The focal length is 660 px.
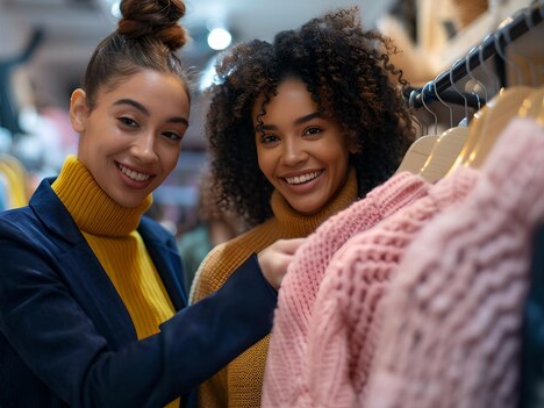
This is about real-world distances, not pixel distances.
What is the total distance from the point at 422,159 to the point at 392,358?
0.48 m

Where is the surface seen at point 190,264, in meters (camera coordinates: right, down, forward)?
(-0.40, 0.30, 3.22)

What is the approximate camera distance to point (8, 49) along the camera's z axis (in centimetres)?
426

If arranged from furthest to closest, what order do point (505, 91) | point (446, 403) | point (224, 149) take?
point (224, 149)
point (505, 91)
point (446, 403)

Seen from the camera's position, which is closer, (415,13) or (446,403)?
(446,403)

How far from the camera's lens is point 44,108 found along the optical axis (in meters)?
4.67

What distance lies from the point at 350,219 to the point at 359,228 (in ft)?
0.05

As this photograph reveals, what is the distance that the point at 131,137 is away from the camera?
3.86 feet

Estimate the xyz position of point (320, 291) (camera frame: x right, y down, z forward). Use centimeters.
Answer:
(5, 9, 67)

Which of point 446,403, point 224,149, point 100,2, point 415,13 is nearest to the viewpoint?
point 446,403

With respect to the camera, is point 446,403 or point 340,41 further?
point 340,41

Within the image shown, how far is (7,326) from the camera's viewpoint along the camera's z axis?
3.09 feet

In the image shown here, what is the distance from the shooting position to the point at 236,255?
1241 mm

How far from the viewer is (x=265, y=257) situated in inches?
31.2

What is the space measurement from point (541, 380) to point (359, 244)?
22 centimetres

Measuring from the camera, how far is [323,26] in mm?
1221

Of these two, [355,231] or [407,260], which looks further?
[355,231]

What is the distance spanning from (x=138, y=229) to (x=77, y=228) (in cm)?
26

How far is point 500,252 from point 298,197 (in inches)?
25.9

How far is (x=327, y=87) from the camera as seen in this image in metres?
1.15

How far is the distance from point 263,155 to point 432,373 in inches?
28.2

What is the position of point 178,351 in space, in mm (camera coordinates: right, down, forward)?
(-115, 182, 804)

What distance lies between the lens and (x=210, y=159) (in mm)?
1435
